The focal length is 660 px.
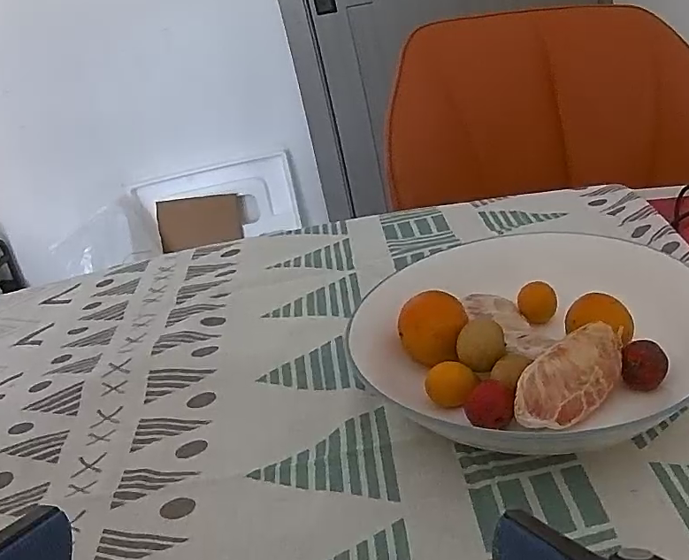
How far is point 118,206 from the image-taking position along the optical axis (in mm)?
1710

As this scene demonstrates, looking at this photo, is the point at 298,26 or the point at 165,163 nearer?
the point at 298,26

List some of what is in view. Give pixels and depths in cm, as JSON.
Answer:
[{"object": "peeled citrus", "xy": [570, 378], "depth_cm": 29.7}, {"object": "tabletop", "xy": [260, 391], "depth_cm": 38.5}]

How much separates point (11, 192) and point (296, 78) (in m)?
0.930

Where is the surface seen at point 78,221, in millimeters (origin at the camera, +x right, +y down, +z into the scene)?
(-795, -189, 1878)

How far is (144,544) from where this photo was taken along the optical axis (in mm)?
283

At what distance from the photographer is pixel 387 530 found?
0.883 ft

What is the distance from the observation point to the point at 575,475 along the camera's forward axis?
27.8cm

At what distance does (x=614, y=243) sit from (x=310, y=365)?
0.677 ft

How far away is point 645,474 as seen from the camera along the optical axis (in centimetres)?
26.7

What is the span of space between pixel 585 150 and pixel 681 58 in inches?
7.45

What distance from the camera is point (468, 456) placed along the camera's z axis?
0.303 meters

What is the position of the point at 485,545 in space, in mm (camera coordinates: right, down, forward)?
(60, 107, 251)

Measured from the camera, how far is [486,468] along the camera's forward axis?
29.3 centimetres

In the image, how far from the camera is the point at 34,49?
65.52 inches

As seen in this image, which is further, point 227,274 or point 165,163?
point 165,163

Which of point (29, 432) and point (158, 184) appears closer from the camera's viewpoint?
point (29, 432)
